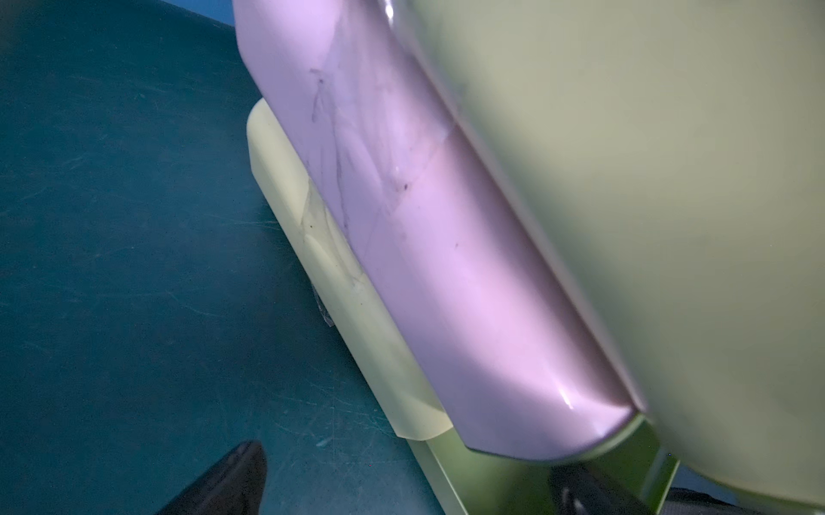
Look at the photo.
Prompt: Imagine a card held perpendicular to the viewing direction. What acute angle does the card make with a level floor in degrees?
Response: 34 deg.

